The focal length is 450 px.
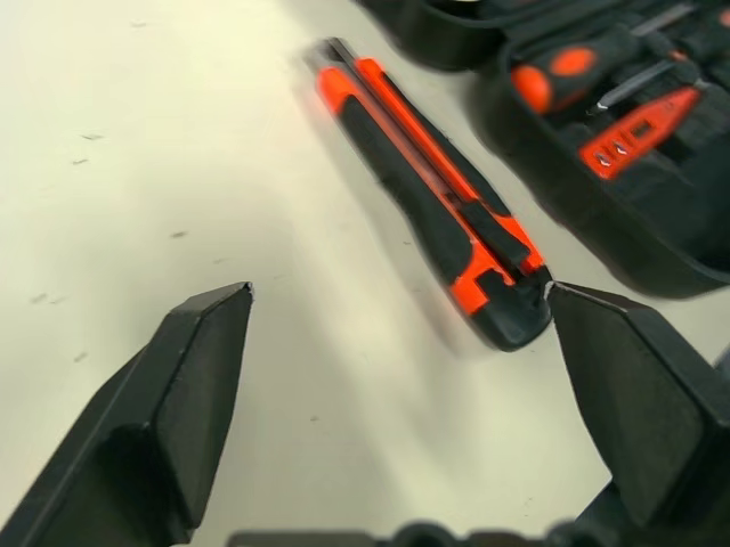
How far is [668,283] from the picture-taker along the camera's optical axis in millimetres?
173

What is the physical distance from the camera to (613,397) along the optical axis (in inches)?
3.00

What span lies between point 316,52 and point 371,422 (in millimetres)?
163

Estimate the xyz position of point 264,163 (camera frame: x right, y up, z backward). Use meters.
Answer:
(-0.039, 0.044, -0.176)

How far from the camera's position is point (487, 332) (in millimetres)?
159

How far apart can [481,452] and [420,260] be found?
2.79 inches

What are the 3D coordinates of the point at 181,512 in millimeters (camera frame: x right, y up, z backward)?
(-27, -35, -67)

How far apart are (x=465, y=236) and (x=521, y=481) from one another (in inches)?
3.37

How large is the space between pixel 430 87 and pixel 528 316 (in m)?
0.118

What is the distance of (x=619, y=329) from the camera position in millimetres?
76

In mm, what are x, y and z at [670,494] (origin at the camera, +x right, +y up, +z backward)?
(44, -31, -63)

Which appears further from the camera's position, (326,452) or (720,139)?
(720,139)

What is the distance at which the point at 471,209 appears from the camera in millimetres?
169

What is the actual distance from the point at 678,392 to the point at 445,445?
0.313 ft

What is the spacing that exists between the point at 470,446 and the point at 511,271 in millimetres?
62

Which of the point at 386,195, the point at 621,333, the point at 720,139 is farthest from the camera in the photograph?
the point at 720,139

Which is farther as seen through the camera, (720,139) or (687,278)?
(720,139)

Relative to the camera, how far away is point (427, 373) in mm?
155

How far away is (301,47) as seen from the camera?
0.671ft

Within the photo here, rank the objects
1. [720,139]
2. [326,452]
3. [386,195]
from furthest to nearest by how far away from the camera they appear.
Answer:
[720,139], [386,195], [326,452]

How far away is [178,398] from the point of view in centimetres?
6.4

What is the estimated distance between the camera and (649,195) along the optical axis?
0.209 meters

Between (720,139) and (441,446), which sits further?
(720,139)
